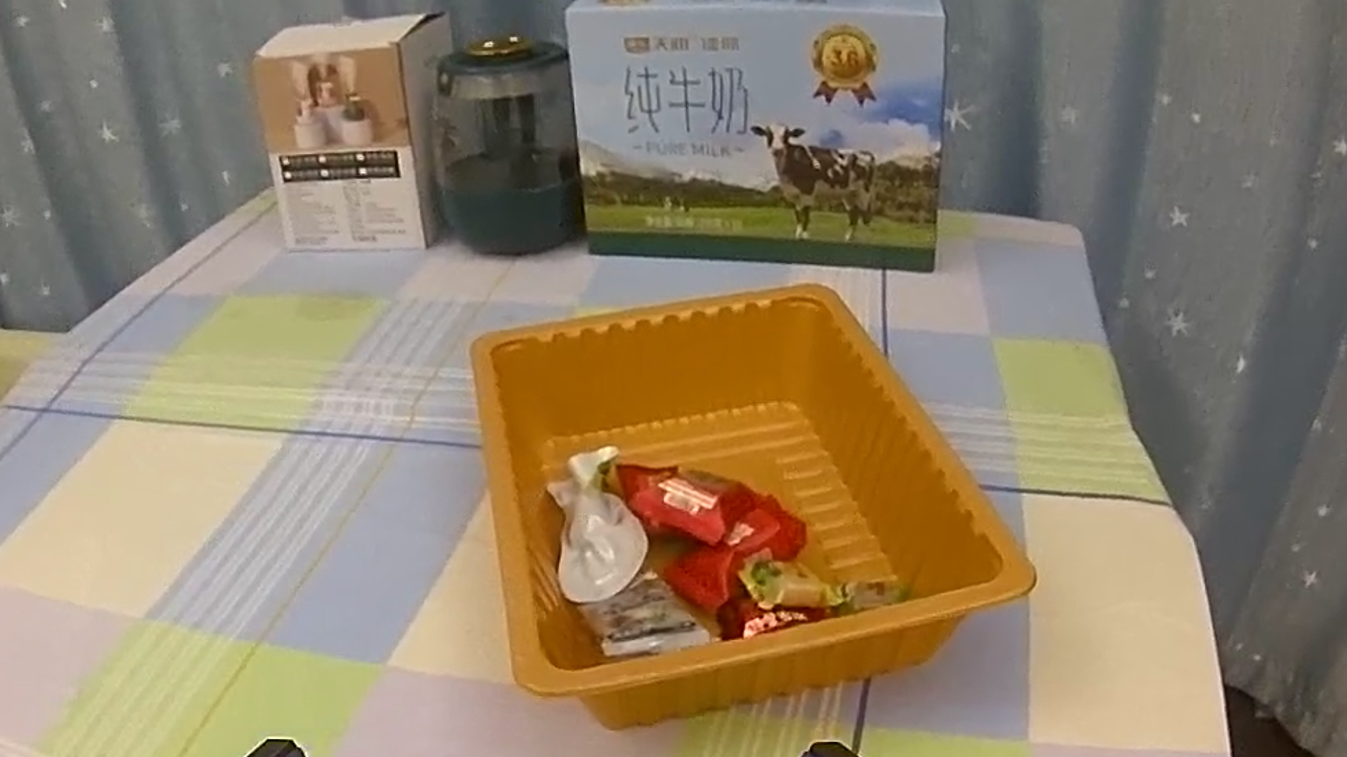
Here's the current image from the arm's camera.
Input: I'd like to know the width of the orange tray. Report lengths in millimetres.
Output: 216
Input: The orange tray or the white box located at (345, 91), which one's closer?
Output: orange tray
